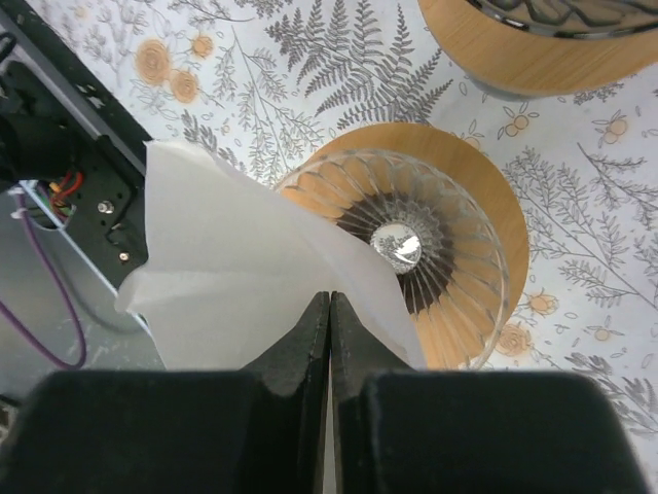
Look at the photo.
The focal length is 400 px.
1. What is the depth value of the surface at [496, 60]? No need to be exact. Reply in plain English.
16 cm, roughly.
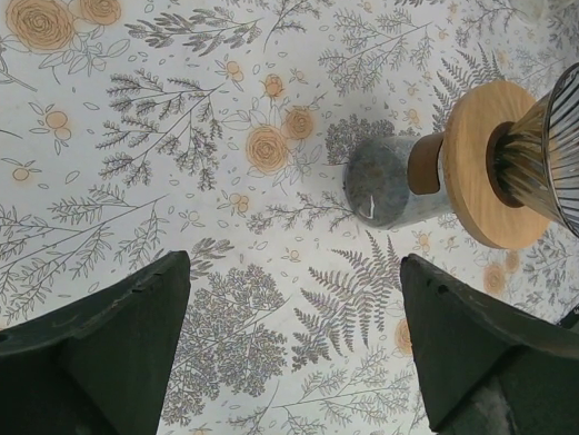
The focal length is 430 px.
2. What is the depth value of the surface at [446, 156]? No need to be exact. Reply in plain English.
28 cm, roughly.
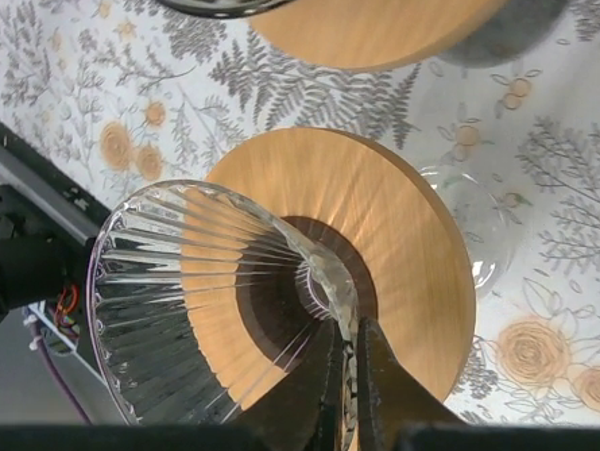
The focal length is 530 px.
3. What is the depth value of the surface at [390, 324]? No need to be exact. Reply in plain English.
17 cm, roughly.
